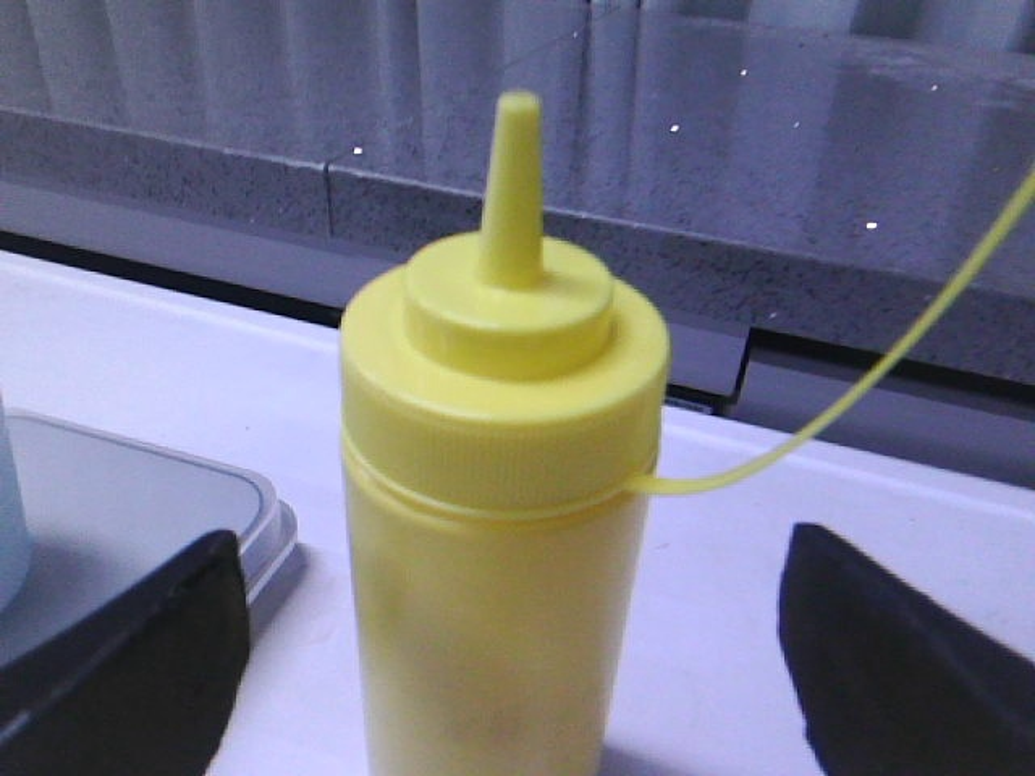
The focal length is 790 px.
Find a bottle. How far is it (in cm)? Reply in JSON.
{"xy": [503, 534], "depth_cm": 13.3}
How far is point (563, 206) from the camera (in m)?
0.383
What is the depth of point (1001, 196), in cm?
42.9
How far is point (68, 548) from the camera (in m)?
0.262
